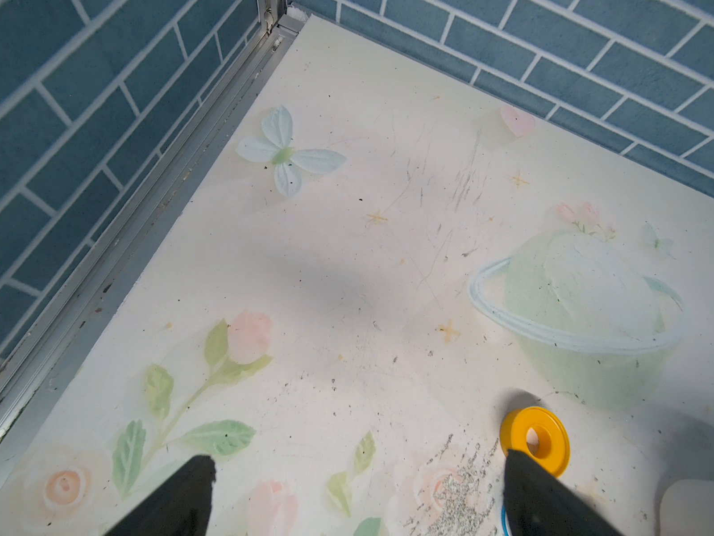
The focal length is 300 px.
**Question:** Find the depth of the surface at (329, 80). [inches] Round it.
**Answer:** Approx. 16 in.

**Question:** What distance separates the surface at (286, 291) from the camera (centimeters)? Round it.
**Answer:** Approx. 29 cm.

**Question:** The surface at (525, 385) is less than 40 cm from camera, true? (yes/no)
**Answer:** Yes.

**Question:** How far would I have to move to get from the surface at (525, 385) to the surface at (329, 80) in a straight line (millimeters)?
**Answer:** Approx. 409 mm.

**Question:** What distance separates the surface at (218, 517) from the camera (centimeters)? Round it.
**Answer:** Approx. 22 cm.

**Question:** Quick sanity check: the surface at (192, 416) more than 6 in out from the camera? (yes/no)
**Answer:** Yes.

